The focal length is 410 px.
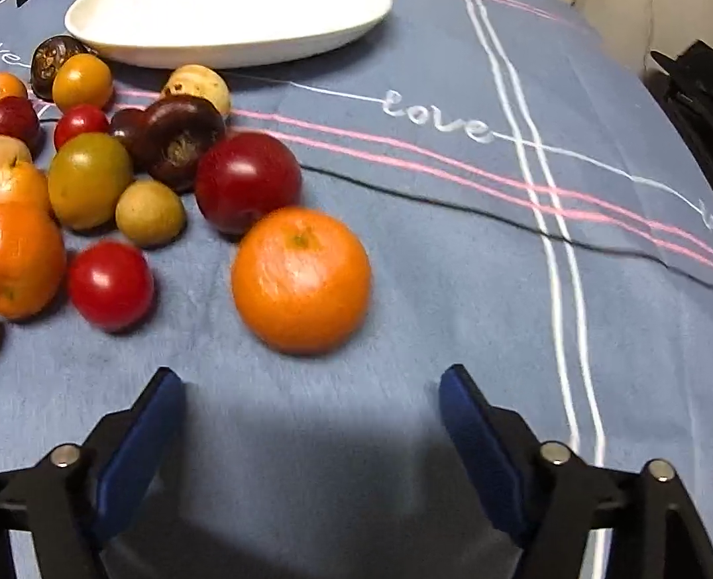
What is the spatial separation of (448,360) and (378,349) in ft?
0.085

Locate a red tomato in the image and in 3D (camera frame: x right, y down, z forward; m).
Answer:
(110, 285), at (-0.077, 0.000, 0.112)

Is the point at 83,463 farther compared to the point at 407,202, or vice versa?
the point at 407,202

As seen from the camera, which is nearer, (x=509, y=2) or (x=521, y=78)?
(x=521, y=78)

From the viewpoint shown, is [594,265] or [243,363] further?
[594,265]

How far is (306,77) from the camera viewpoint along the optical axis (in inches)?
8.80

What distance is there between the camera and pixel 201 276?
145 millimetres

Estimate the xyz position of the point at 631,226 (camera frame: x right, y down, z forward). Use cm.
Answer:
(15.9, -3.2, 19.3)

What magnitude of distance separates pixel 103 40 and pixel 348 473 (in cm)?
25.0

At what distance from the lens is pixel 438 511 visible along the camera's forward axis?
114mm

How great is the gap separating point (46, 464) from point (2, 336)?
94 mm

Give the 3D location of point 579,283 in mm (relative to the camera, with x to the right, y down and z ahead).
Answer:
(104, -2, 169)

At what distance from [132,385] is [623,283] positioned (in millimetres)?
217

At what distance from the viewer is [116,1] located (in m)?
0.243

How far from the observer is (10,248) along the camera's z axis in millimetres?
97

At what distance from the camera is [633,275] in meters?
0.176

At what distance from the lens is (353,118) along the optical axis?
20.6 centimetres

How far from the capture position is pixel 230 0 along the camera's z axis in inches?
10.75

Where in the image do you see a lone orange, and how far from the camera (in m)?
[301,280], 0.115 m

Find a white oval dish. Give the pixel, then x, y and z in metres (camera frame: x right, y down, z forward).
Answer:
(228,5), at (-0.101, -0.238, 0.268)
